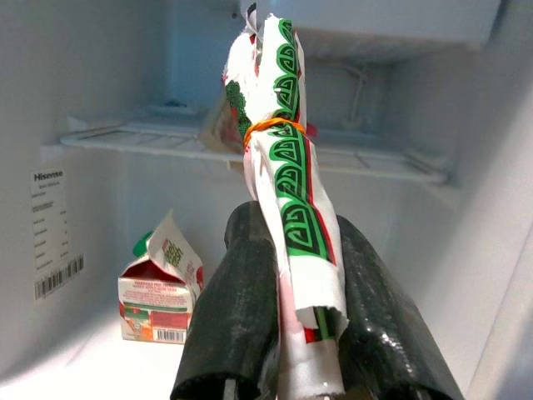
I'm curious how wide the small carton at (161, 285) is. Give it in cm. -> Approximately 7.2 cm.
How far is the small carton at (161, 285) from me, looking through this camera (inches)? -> Approximately 11.7 in.
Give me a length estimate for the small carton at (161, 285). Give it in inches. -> Approximately 4.4 in.
